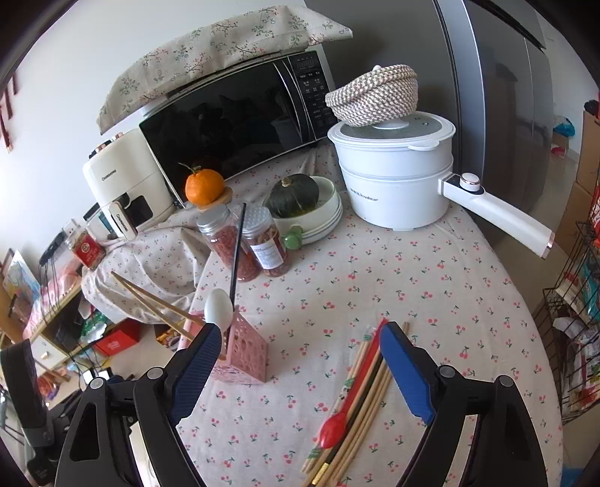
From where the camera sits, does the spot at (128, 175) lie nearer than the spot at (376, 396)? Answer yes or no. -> No
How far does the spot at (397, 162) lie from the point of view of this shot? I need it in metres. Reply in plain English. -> Relative to the camera, the spot at (397, 162) sits at a depth of 0.293 meters.
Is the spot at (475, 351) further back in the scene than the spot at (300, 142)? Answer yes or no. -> No
